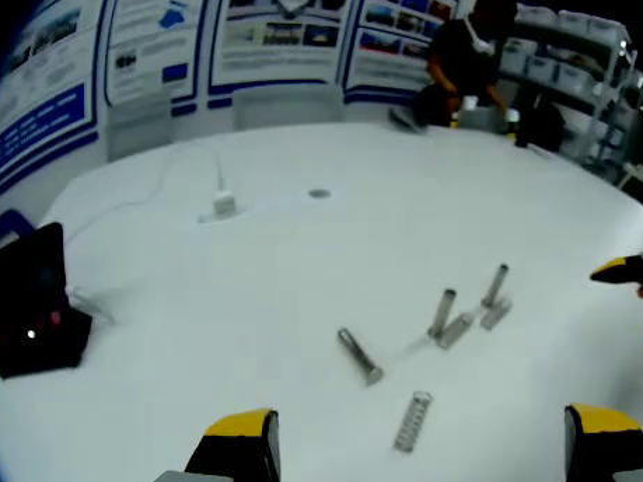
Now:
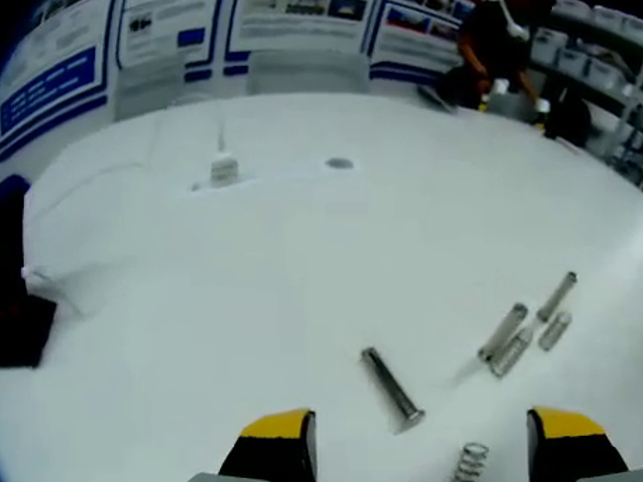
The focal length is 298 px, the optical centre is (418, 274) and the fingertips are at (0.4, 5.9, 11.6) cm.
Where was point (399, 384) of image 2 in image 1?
[365, 352]
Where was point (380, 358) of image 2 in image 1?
[351, 336]
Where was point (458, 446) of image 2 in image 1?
[409, 396]
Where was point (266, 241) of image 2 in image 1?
[264, 260]
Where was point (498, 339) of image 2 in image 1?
[439, 320]
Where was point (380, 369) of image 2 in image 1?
[351, 343]
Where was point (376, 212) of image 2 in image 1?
[351, 230]
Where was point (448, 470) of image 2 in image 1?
[402, 413]
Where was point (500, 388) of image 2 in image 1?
[446, 357]
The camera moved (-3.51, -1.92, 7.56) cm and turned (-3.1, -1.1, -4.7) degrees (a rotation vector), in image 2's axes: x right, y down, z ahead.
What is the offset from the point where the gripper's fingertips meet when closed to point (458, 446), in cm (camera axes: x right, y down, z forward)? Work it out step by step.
Match in image 1: (409, 396)
Lens distortion: too large to triangulate
Estimated depth ~ 16.4 cm
Right of the camera ~ 2.6 cm
Down from the camera ~ 10.8 cm
Offset = (right, down, depth) - fingertips = (2.6, 10.8, 16.4) - (0.4, 5.9, 11.6) = (2.2, 4.9, 4.8) cm
Between the fingers? no
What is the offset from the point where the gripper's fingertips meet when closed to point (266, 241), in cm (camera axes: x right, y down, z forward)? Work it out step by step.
Match in image 1: (264, 260)
Lens distortion: too large to triangulate
Estimated depth ~ 25.1 cm
Right of the camera ~ -14.1 cm
Down from the camera ~ -3.1 cm
Offset = (right, down, depth) - fingertips = (-14.1, -3.1, 25.1) - (0.4, 5.9, 11.6) = (-14.5, -9.0, 13.5) cm
Between the fingers? no
